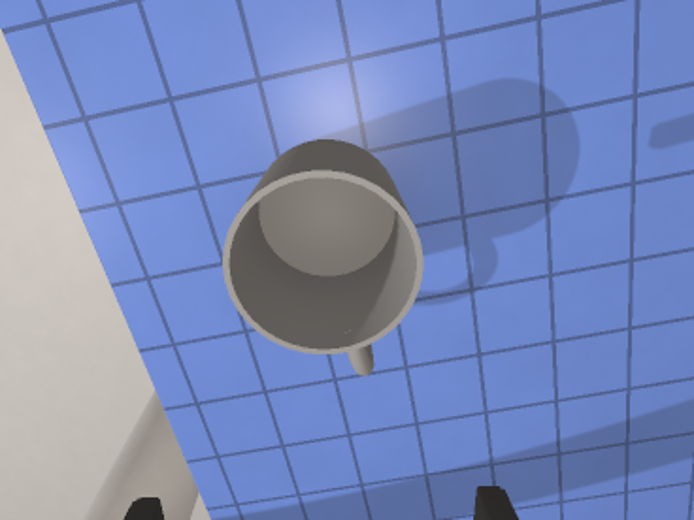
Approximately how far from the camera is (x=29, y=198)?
1.188 metres

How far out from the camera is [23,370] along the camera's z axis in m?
1.388

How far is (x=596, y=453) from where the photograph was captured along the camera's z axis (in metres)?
0.373

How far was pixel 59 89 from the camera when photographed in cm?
26.2

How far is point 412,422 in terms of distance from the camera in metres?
0.359

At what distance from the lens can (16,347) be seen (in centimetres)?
135.7

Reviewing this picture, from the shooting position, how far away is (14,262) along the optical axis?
1255mm
